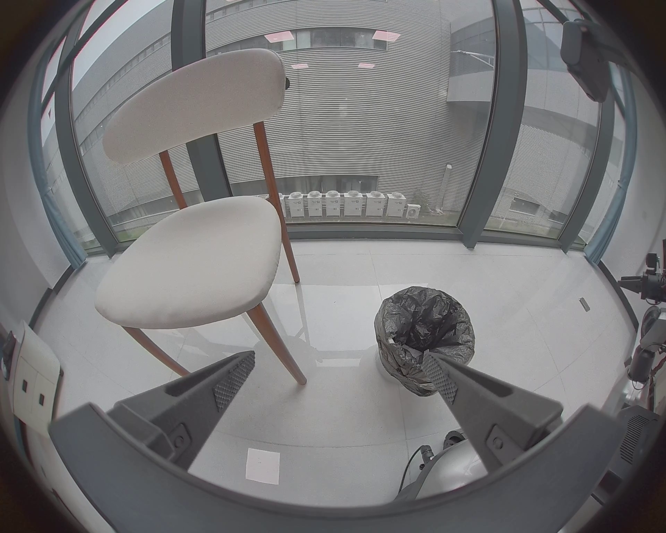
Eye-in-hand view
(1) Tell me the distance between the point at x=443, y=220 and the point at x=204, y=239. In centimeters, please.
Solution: 116.7 cm.
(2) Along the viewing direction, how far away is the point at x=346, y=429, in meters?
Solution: 0.386 m.
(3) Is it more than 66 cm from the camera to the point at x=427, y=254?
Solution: Yep.
